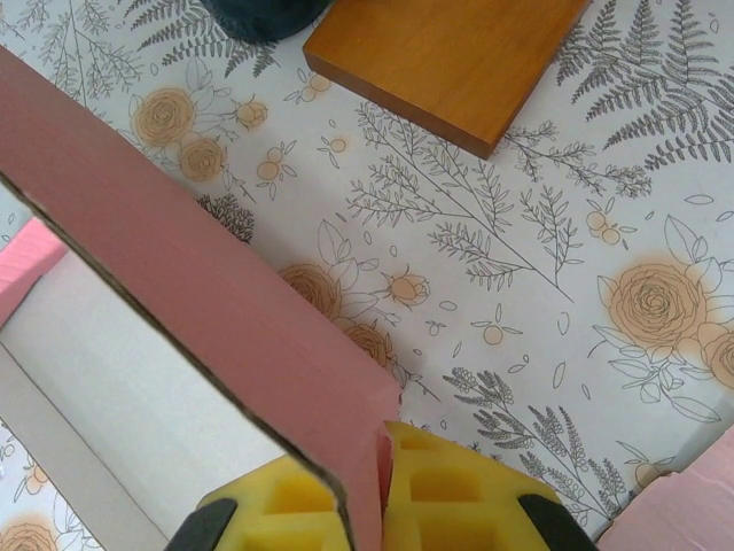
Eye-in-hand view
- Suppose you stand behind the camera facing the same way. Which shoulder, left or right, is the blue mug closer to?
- Left.
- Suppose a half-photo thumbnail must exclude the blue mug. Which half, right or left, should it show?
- Right.
